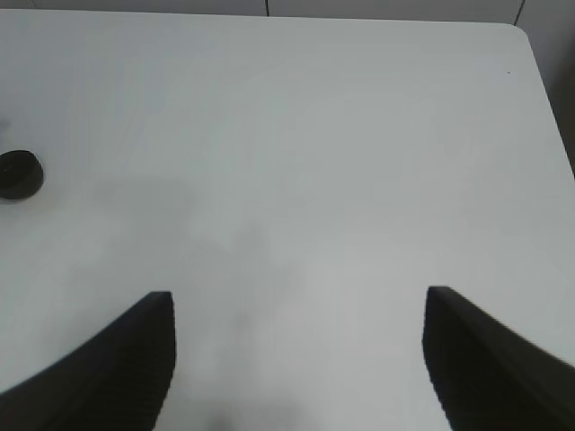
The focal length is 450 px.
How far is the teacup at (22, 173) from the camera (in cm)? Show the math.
True size ≈ 4.8 cm
Edges: (22, 150), (22, 199)
Size in pixels = 199 - 150 = 49 px
Distance from the camera = focal length × true size / size in pixels = 450 × 4.8 / 49 = 44.1 cm
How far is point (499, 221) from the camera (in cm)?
42.3
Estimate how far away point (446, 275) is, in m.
0.389
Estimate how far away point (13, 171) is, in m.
0.420
